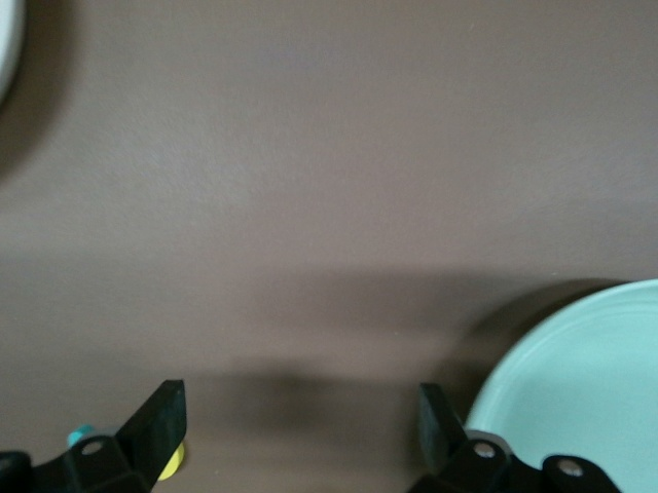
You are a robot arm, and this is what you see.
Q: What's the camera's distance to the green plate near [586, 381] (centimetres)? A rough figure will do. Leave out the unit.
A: 20
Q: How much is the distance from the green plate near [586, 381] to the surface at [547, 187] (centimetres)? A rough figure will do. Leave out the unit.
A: 10
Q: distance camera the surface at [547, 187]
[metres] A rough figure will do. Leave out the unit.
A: 0.20
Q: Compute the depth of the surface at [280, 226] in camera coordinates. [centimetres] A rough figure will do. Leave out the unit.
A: 21
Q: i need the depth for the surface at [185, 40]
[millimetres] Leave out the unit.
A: 202
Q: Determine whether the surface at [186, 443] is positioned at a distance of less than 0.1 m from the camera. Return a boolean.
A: false
